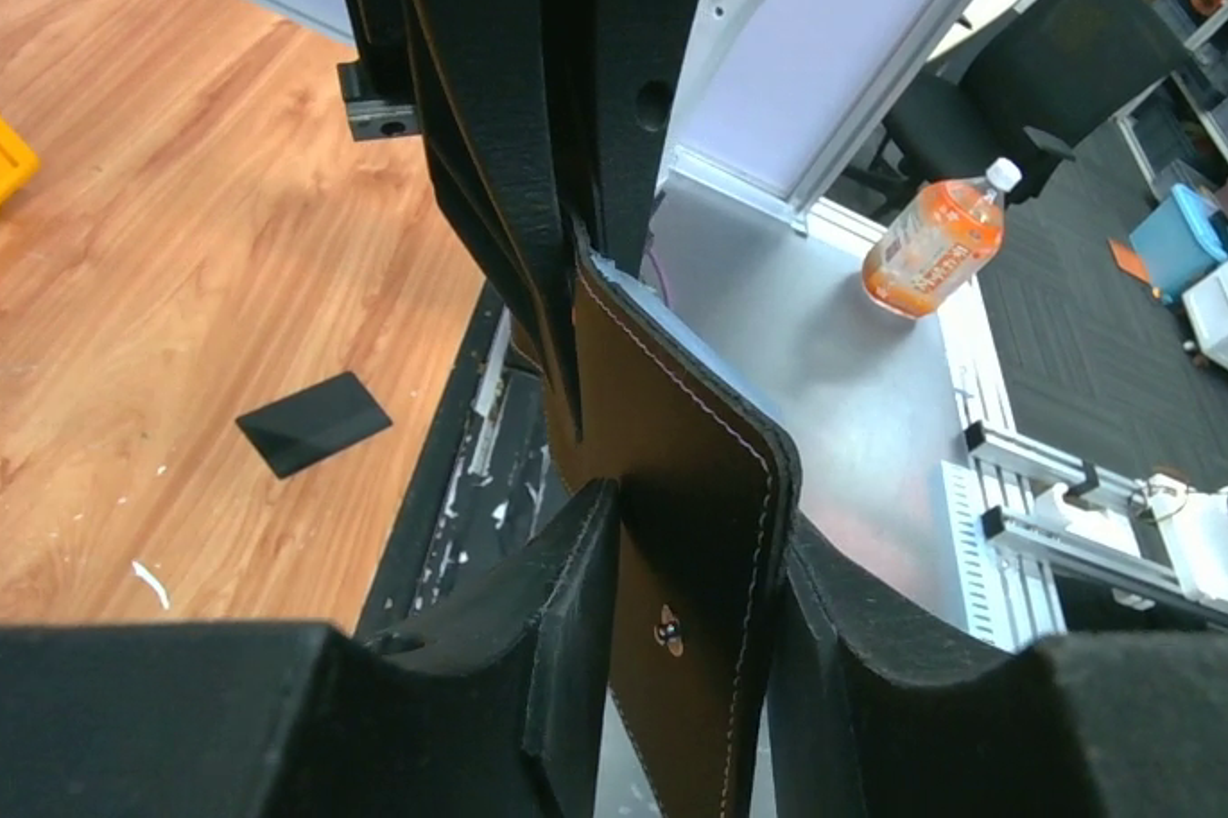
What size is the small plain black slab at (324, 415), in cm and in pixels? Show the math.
Physical span: about 8.2 cm
Opposite edges: (256, 450), (370, 393)
Span in pixels = sqrt((370 - 256)^2 + (450 - 393)^2) = 127 px
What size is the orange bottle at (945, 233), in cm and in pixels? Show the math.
Physical span: about 20.5 cm
Opposite edges: (877, 302), (1014, 165)
Span in pixels = sqrt((1014 - 877)^2 + (302 - 165)^2) = 194 px
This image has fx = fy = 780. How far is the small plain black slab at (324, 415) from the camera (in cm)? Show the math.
Depth = focal length * physical span / span in pixels = 780 * 8.2 / 127 = 50.4 cm
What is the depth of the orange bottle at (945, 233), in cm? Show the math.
Depth = focal length * physical span / span in pixels = 780 * 20.5 / 194 = 82.4 cm
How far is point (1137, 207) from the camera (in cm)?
419.8
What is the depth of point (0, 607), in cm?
38.9
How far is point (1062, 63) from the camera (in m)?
2.310
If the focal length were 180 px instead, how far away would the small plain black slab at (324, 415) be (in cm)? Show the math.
Depth = focal length * physical span / span in pixels = 180 * 8.2 / 127 = 11.6 cm
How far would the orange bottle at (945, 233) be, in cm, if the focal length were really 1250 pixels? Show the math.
Depth = focal length * physical span / span in pixels = 1250 * 20.5 / 194 = 132.1 cm
